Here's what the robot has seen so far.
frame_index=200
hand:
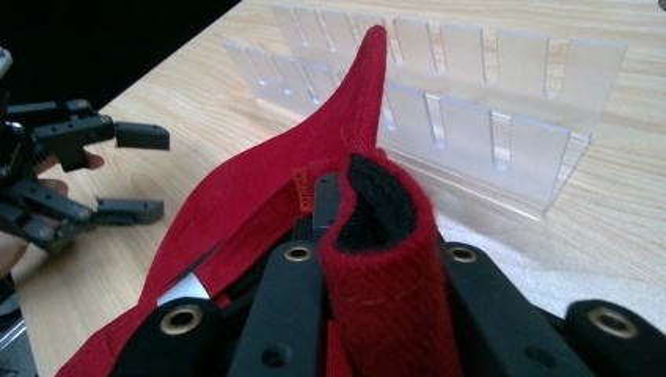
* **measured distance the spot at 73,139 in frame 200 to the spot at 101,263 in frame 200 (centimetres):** 11.4
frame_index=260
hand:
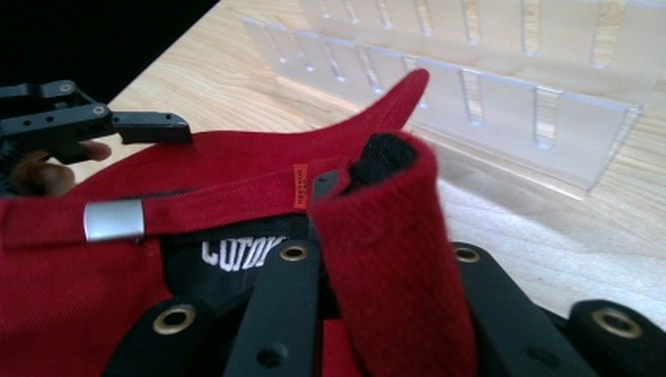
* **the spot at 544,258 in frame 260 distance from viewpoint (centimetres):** 18.1
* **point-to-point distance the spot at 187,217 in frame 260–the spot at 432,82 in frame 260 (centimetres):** 15.7
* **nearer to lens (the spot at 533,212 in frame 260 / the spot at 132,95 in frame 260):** spot at 533,212 in frame 260
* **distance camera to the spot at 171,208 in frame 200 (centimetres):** 30.7
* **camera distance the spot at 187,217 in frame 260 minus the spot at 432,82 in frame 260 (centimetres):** -3.8
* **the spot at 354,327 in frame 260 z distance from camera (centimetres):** 6.2
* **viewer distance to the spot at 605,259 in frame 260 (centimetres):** 17.1
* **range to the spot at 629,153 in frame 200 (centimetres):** 20.5
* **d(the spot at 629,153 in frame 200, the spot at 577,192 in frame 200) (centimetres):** 4.2
